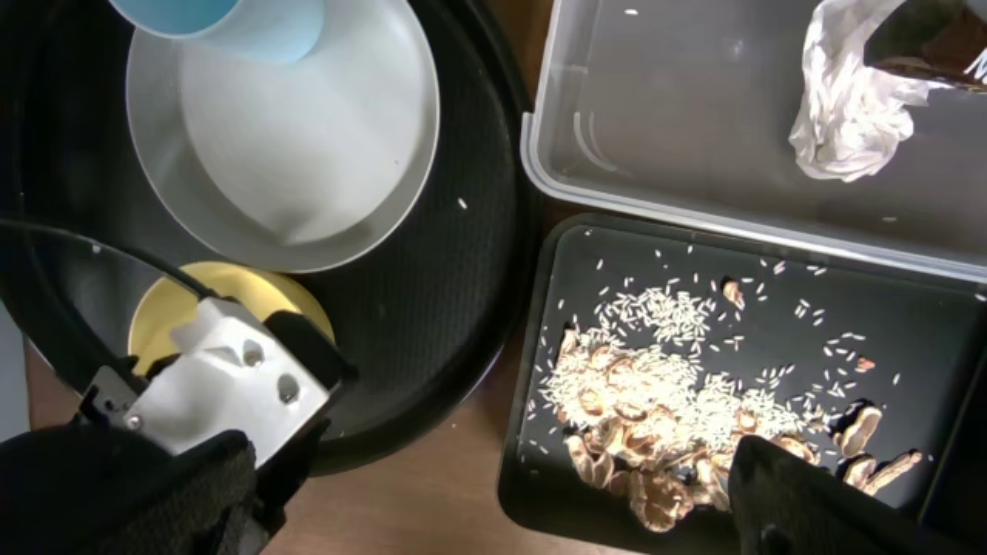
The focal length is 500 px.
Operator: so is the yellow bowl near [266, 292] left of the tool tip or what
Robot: yes
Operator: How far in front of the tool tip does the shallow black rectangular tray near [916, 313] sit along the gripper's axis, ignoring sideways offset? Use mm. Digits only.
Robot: 179
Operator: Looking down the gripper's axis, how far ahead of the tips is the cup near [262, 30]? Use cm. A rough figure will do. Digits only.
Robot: 19
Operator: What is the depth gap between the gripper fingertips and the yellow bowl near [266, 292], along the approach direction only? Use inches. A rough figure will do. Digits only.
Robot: 7
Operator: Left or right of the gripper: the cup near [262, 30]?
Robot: left
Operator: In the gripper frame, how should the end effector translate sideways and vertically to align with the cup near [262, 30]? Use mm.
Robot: 108 to the left and 80 up
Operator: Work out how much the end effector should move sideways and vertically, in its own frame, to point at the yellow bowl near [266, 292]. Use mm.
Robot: 131 to the left and 58 down
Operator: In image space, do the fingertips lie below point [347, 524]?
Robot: no
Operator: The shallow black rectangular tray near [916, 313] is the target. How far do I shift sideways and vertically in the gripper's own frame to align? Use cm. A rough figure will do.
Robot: 24 to the right and 7 down
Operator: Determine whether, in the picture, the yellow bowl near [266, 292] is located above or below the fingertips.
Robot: above
